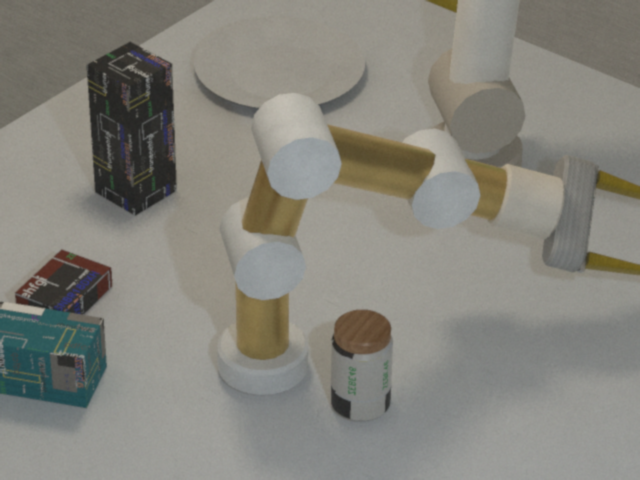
Prompt: Determine whether the box near (132, 127) is positioned at a distance of less than 3m from the camera. Answer yes or no.
Response: yes

Prompt: What is the distance between the camera and the point at (2, 344)?
Response: about 2.15m

Prompt: Looking at this photo, what's the depth of the jar near (361, 365)?
Response: about 2.11m

Prompt: The plate near (279, 61) or the point at (342, 372), farther from camera?
Response: the plate near (279, 61)

Prompt: Which sits further from the lens, the point at (384, 396) or the point at (636, 21)?
Response: the point at (636, 21)

Prompt: distance camera the point at (5, 137)
Response: about 2.57m

Prompt: How far into the scene is the point at (276, 73), counting from the camera?
Response: about 2.69m

